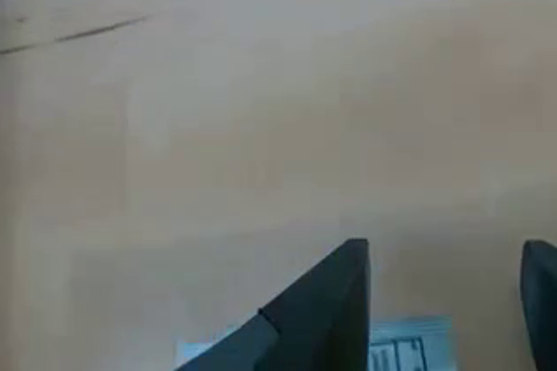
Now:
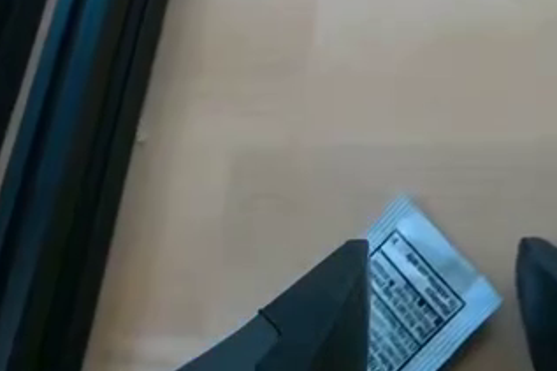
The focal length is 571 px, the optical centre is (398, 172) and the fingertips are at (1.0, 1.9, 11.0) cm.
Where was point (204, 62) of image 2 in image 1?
[21, 165]
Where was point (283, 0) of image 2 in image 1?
[92, 92]
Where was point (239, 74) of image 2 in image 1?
[60, 176]
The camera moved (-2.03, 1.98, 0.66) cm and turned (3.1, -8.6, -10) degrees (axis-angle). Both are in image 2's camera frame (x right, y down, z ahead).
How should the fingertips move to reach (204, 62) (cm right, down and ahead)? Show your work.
Same point in image 1: (21, 165)
Lens distortion: small
Corrected for the turn = (21, 165) rotated by (-3.1, 8.6, 10) degrees = (138, 142)
Shift in y = 142 − 62 = 80 px
Pixels from centre = 142 − 172 = -30 px
Depth = (focal length × move down − pixels from centre × move ahead) ÷ shift = (571 × 1.98 − (-30) × 0.66) ÷ 80 = (1130.58 − (-19.8)) ÷ 80 = 1150.38 ÷ 80 = 14.4 cm
Right of the camera = (x − centre x) × depth ÷ focal length = (204 − 398) × 14.4 ÷ 571 = -4.9 cm
Down from the camera = (y − centre y) × depth ÷ focal length = (62 − 172) × 14.4 ÷ 571 = -2.8 cm
Offset = (right, down, depth) − fingertips = (-4.9, -2.8, 14.4) − (1.0, 1.9, 11.0) = (-5.9, -4.7, 3.4) cm
Between the fingers? no
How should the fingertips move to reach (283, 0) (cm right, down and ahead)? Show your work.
Same point in image 1: (92, 92)
Lens distortion: small
Corrected for the turn = (92, 92) rotated by (-3.1, 8.6, 10) degrees = (211, 86)
Shift in y = 86 − 0 = 86 px
Pixels from centre = 86 − 172 = -86 px
Depth = (focal length × move down − pixels from centre × move ahead) ÷ shift = (571 × 1.98 − (-86) × 0.66) ÷ 86 = (1130.58 − (-56.76)) ÷ 86 = 1187.34 ÷ 86 = 13.8 cm
Right of the camera = (x − centre x) × depth ÷ focal length = (283 − 398) × 13.8 ÷ 571 = -2.8 cm
Down from the camera = (y − centre y) × depth ÷ focal length = (0 − 172) × 13.8 ÷ 571 = -4.2 cm
Offset = (right, down, depth) − fingertips = (-2.8, -4.2, 13.8) − (1.0, 1.9, 11.0) = (-3.8, -6.1, 2.8) cm
Between the fingers? no
